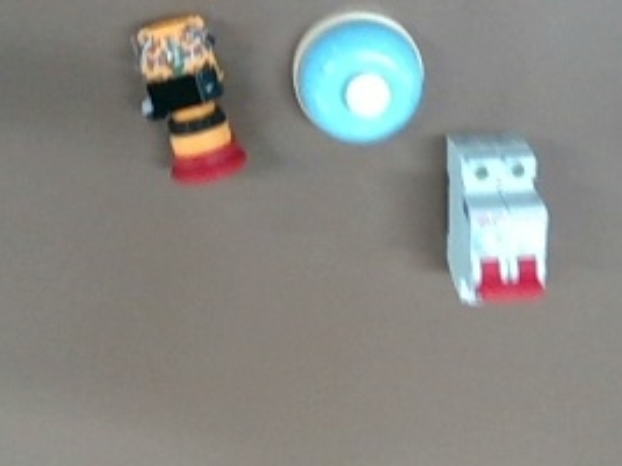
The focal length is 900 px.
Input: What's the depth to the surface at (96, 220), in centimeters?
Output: The camera is 47.8 centimeters from the surface at (96, 220).
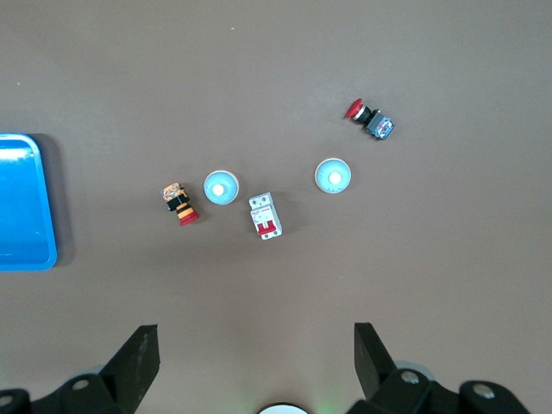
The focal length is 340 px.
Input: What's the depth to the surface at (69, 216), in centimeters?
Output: The camera is 65.3 centimeters from the surface at (69, 216).
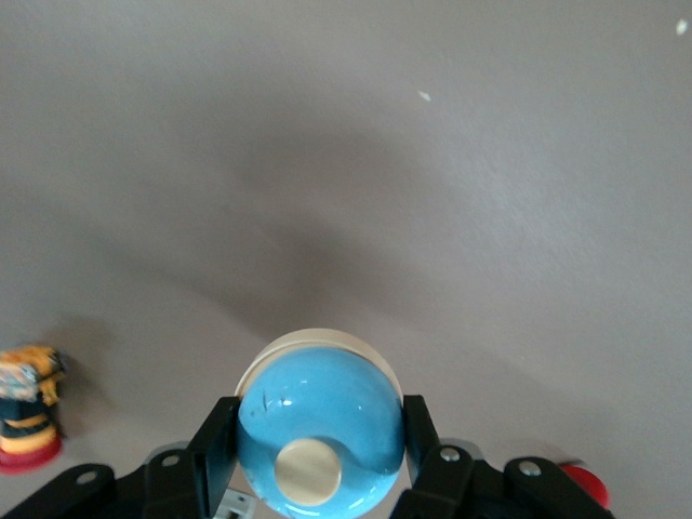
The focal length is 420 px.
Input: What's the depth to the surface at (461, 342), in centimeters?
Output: The camera is 25.6 centimeters from the surface at (461, 342).
